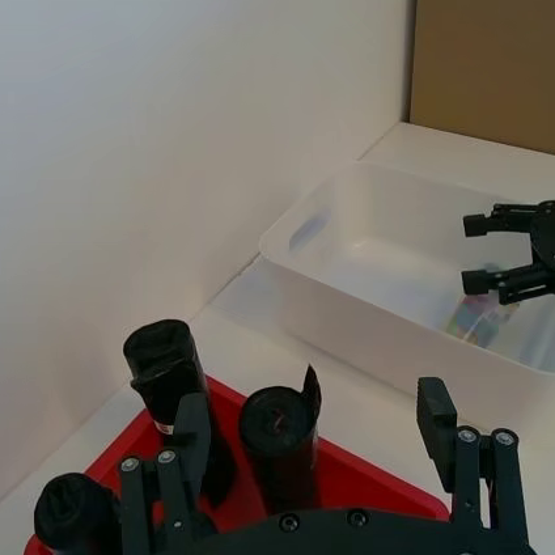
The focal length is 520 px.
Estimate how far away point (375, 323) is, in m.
0.45
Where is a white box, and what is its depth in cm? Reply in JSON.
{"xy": [365, 257], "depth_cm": 64.9}
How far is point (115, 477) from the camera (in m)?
0.40
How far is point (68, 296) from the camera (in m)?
0.45
